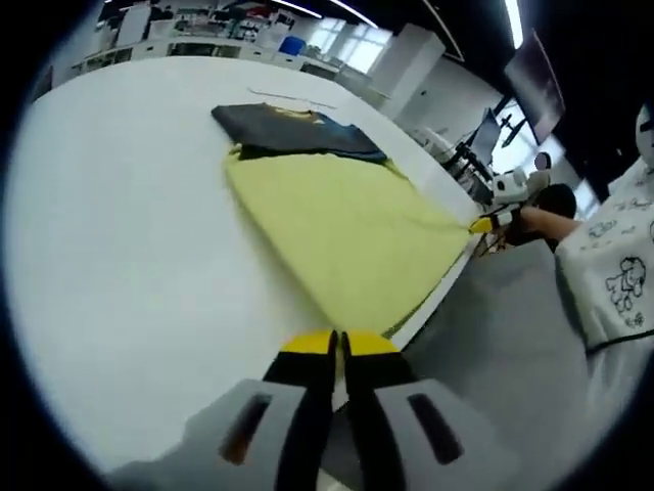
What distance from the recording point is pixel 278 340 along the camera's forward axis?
138 millimetres

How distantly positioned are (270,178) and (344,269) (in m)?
0.13

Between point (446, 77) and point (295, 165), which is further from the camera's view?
point (446, 77)

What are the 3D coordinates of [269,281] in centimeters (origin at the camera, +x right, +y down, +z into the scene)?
(-5.3, 3.3, 16.3)

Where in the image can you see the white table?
(123, 255)

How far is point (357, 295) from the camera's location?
19.3 centimetres

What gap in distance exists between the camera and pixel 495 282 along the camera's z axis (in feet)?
0.91

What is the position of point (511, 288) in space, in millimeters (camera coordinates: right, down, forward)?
(262, 73, 238)

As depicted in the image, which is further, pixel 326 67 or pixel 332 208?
pixel 326 67

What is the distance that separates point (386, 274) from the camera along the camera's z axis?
0.745 feet

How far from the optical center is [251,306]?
144 millimetres

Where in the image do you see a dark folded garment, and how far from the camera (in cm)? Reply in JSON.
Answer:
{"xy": [291, 130], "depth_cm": 33.3}

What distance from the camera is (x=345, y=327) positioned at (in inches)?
6.56

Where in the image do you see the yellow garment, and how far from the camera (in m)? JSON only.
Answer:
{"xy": [346, 230], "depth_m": 0.240}

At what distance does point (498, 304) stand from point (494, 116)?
100.6cm

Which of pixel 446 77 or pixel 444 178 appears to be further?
pixel 446 77

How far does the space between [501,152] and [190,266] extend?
5157mm

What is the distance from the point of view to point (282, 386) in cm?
6.1

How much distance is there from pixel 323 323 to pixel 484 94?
18.515 feet

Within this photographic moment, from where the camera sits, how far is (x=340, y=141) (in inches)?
15.47
